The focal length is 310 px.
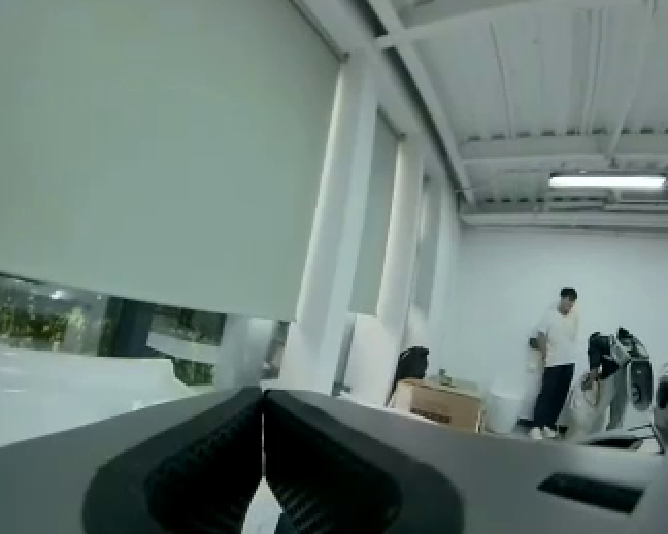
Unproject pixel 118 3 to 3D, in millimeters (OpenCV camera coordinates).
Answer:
(-601, -794, 593)

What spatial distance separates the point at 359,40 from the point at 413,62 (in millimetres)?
466

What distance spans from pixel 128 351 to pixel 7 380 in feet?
1.599

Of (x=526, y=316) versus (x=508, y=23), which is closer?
(x=508, y=23)

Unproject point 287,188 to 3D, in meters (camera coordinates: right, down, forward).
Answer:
(-0.201, -0.352, 1.361)

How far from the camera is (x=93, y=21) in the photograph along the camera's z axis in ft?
1.802

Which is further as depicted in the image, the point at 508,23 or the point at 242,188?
the point at 508,23

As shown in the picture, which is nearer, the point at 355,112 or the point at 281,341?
the point at 355,112

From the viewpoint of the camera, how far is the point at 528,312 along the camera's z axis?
3.745 metres

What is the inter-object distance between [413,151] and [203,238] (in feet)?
6.887

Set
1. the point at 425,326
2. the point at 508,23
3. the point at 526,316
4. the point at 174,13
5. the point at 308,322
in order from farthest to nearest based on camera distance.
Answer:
the point at 526,316, the point at 425,326, the point at 508,23, the point at 308,322, the point at 174,13

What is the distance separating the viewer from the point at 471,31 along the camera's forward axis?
1.757m

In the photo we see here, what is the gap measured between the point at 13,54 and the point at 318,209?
1381 millimetres

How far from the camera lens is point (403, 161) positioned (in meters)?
2.557

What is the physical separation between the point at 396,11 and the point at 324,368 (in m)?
2.126

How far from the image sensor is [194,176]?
936 millimetres

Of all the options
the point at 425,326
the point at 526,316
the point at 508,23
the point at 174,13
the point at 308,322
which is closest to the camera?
the point at 174,13

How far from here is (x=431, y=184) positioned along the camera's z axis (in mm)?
3229

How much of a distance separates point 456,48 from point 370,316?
2.051 m

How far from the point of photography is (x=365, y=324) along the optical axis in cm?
242.3

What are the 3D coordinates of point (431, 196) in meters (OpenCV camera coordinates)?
(1.021, -0.703, 3.210)

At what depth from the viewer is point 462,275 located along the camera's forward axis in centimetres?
410.3

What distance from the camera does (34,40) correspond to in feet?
1.411
